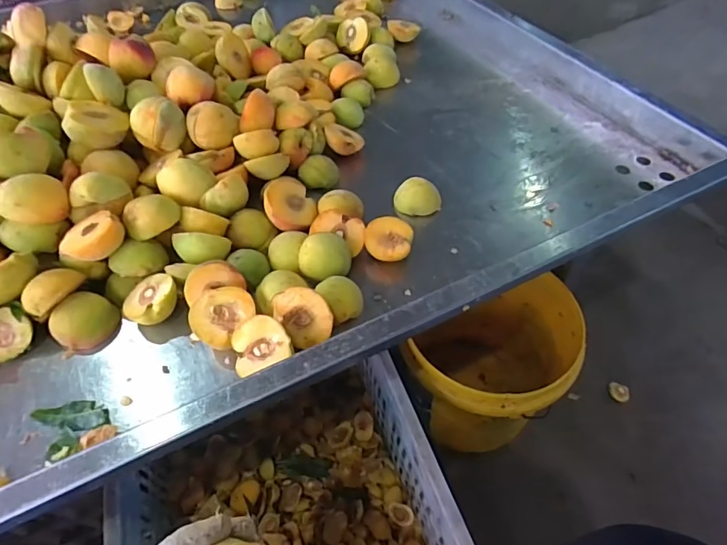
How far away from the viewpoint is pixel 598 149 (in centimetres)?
67.5

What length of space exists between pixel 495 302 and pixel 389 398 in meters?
0.345

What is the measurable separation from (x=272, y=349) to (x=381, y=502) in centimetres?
33.5

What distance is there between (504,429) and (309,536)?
328 millimetres

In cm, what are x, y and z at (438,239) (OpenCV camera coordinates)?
(9.4, -4.2, 57.4)

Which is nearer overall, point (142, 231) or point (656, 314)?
point (142, 231)

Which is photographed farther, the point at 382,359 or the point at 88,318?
the point at 382,359

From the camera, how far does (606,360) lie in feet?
2.945

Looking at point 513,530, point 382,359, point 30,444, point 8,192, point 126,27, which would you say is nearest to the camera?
point 30,444

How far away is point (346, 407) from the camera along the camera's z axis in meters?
0.750

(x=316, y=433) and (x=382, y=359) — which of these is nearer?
(x=382, y=359)

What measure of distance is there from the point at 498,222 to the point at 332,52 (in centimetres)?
47.4

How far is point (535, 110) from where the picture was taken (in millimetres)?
750

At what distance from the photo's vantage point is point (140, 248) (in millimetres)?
517

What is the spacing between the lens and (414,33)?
884mm

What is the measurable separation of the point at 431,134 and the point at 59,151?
515 millimetres

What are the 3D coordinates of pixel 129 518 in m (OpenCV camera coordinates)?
(-0.262, 0.275, 0.511)

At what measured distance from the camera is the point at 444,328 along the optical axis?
94.1cm

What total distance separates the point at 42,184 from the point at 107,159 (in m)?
0.086

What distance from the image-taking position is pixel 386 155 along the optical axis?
699mm

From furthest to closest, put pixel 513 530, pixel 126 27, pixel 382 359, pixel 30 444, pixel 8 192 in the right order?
pixel 126 27 → pixel 513 530 → pixel 382 359 → pixel 8 192 → pixel 30 444

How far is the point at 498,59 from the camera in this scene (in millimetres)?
867

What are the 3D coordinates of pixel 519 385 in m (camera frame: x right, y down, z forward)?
(0.294, 0.214, 0.863)
